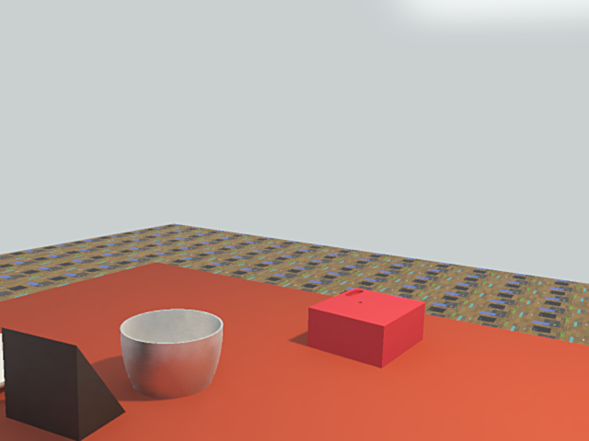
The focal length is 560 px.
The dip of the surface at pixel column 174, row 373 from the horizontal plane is 80 degrees.
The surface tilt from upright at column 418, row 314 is 0 degrees.
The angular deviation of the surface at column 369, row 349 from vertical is 0 degrees.
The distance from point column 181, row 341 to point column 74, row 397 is 9 inches.
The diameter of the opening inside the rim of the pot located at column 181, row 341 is 5 inches.
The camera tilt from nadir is 81 degrees.
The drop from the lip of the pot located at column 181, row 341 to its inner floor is 3 inches.
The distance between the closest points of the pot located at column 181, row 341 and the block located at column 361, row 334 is 6 inches.
